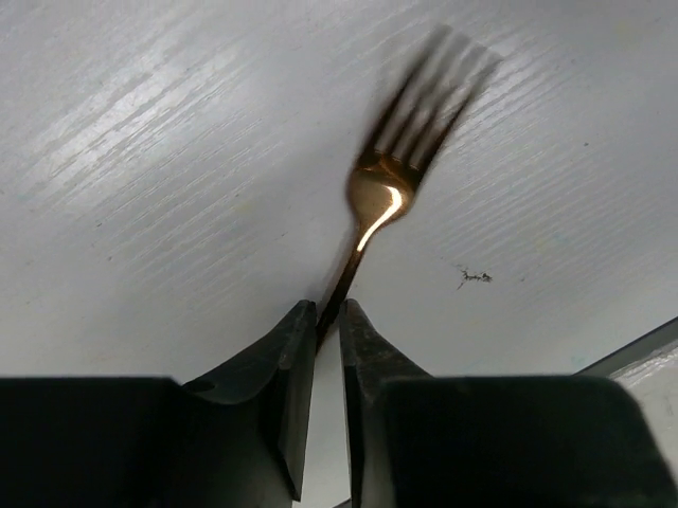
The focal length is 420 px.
(1) Which one is more in the foreground, the fork seen at (390,196) or the point at (263,349)?
Solution: the point at (263,349)
(2) Which is closest to the camera between the point at (413,110) and the point at (660,262)?
Solution: the point at (413,110)
(3) How far from the camera would you say the point at (83,291) is?
Solution: 13.5 centimetres
